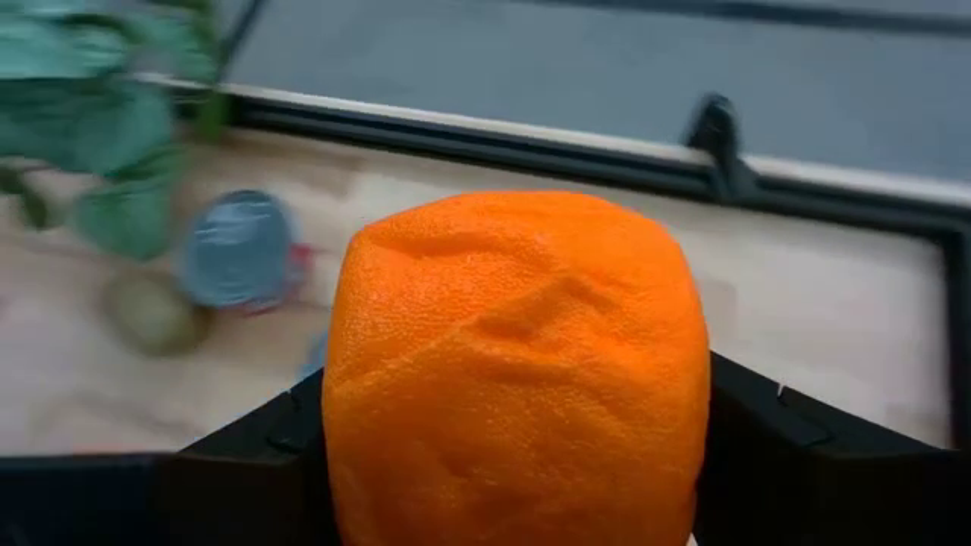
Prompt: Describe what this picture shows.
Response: A bright orange object with a creased, dimpled surface sits between two black gripper fingers, above a blurred pale surface with a black-edged frame and green leaves.

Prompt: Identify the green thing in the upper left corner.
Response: It is a bunch of plant leaves, real or artificial.

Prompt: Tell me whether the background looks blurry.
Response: Yes, it is blurry.

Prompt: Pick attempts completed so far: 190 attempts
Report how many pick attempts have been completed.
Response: 190 pick attempts have been completed so far.

